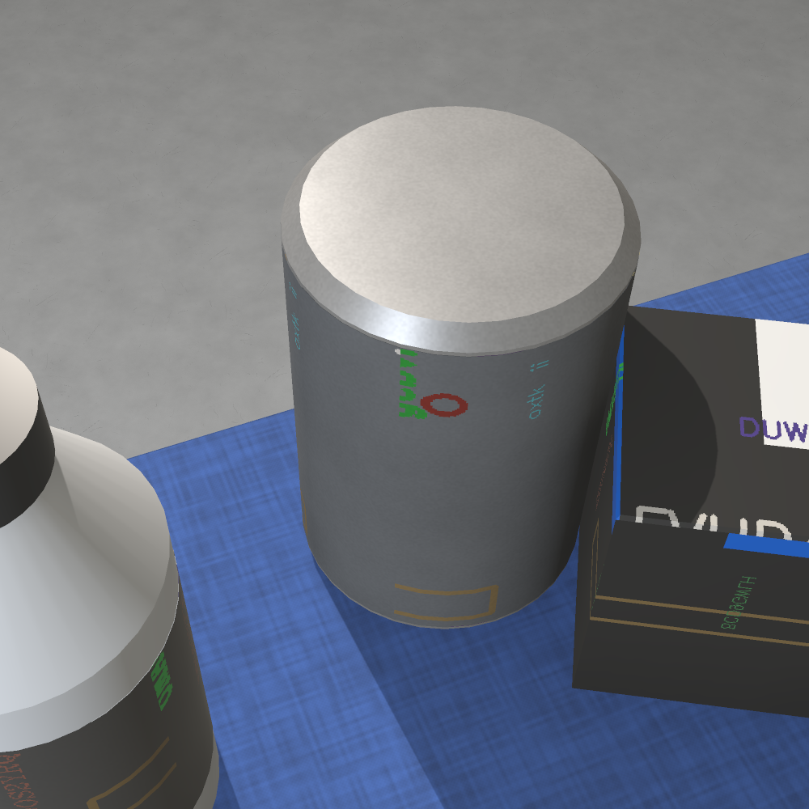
the point at column 75, row 40 z distance from camera (inches): 78
the point at column 358, row 461 distance from viewpoint (inches): 11
the can at column 451, row 355 depth estimate (inches): 9
